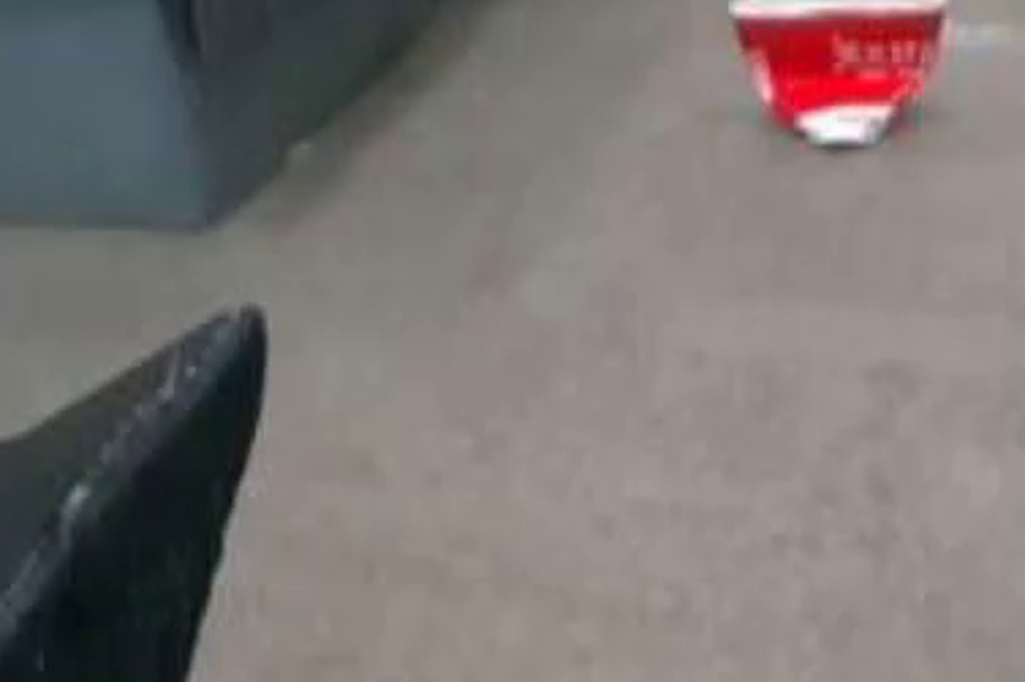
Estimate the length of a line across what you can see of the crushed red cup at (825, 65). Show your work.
Real size ~ 13.5 cm
Edges: (751, 65), (936, 65)
Size in the image = 936 - 751 = 185 px
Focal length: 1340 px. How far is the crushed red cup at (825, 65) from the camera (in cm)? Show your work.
Depth = focal length * real size / size in the image = 1340 * 13.5 / 185 = 97.8 cm
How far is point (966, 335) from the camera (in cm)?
78.7
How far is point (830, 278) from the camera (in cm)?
85.1
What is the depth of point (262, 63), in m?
0.99
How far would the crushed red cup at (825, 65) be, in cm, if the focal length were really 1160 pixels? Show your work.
Depth = focal length * real size / size in the image = 1160 * 13.5 / 185 = 84.6 cm
